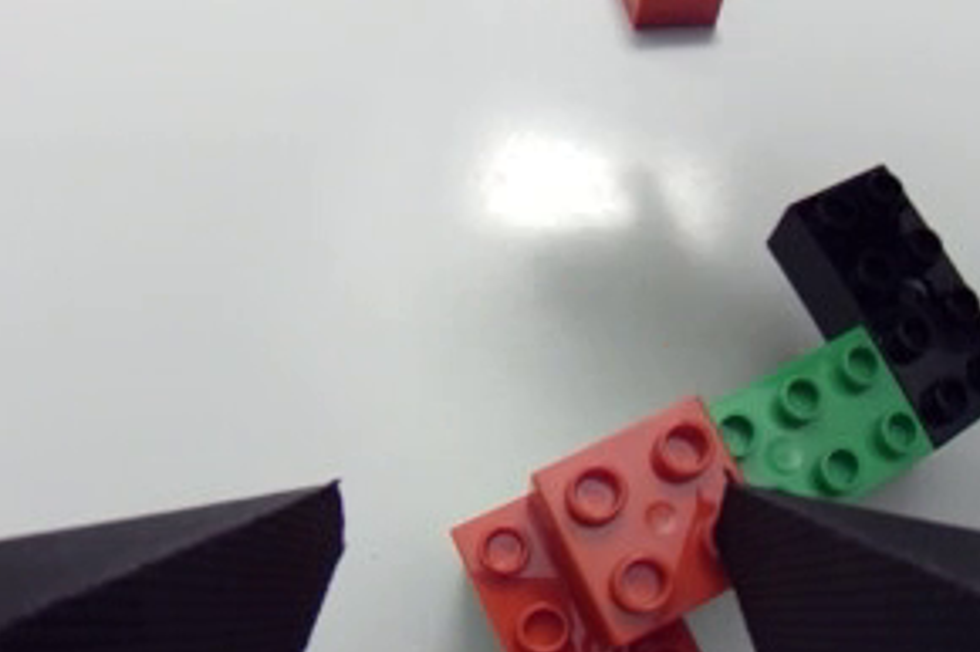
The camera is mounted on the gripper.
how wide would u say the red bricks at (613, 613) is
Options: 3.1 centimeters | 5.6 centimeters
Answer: 3.1 centimeters
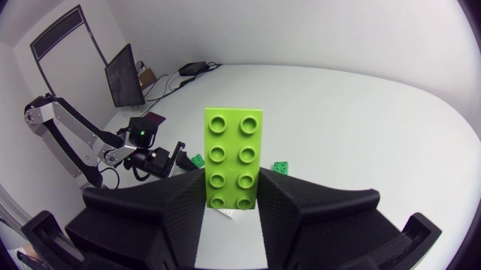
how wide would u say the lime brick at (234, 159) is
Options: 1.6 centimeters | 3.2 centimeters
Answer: 3.2 centimeters
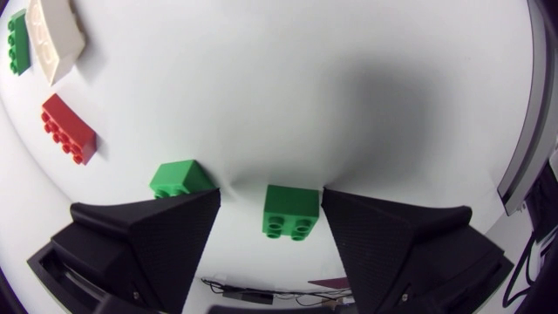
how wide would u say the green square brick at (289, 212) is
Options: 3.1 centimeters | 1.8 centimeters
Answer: 3.1 centimeters
